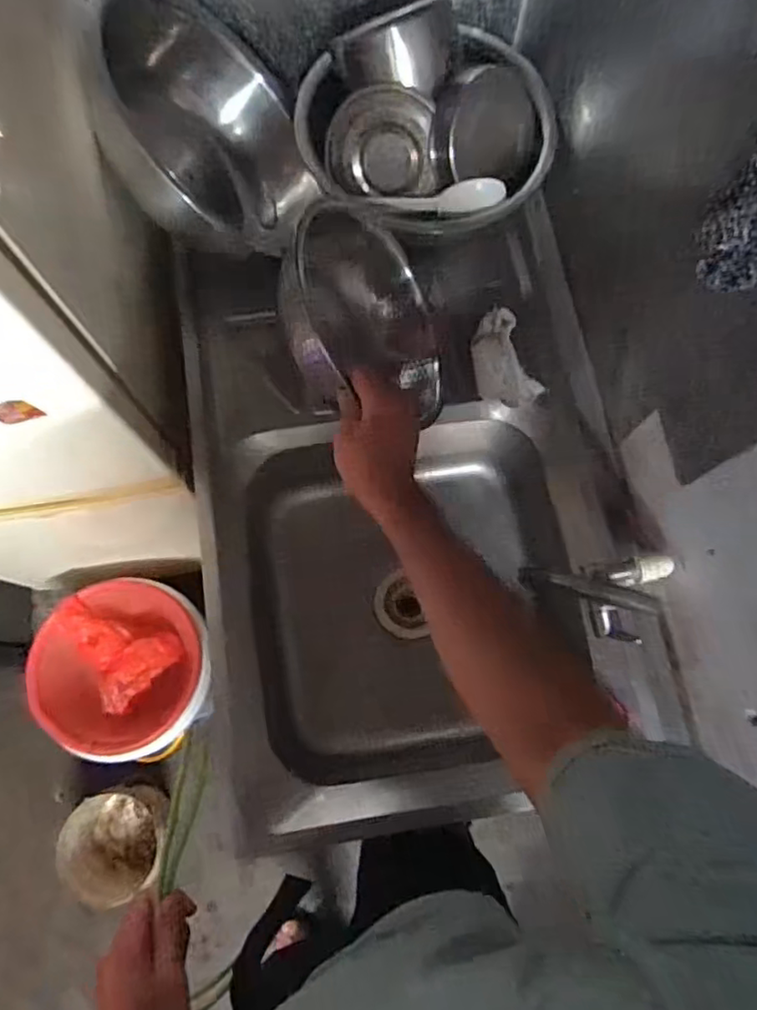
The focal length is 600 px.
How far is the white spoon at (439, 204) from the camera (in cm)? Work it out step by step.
Edge pixels: (356, 203), (499, 179)
Physical span parallel to the image plane ≈ 18.9 cm
Apparent span = √((499 − 356)² + (203 − 179)²) = 145 px
Depth = focal length × physical span ÷ apparent span = 600 × 18.9 ÷ 145 = 78.2 cm
